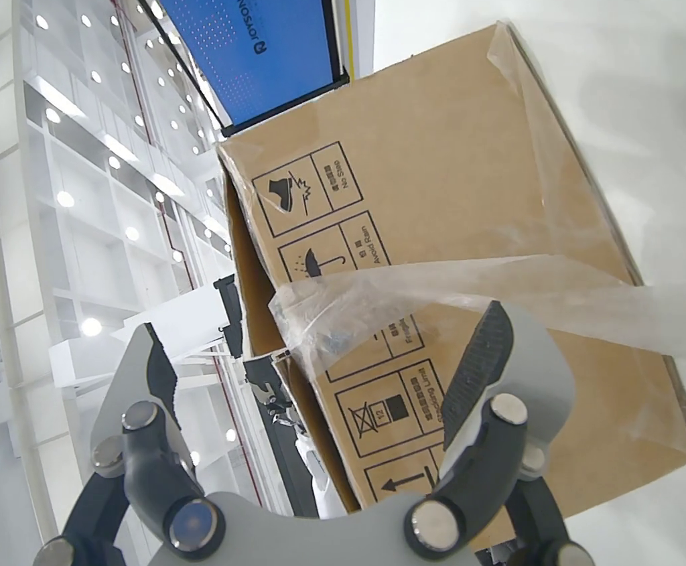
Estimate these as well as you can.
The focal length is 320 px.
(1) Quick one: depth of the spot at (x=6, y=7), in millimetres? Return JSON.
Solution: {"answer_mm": 3467}
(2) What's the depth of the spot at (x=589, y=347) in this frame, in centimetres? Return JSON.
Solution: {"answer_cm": 15.0}
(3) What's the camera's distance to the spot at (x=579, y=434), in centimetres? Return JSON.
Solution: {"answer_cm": 14.6}
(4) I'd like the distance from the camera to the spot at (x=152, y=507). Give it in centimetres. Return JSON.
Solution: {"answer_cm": 6.0}
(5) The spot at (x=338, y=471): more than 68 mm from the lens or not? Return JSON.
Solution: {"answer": true}
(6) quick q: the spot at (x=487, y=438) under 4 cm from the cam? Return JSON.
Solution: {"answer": false}
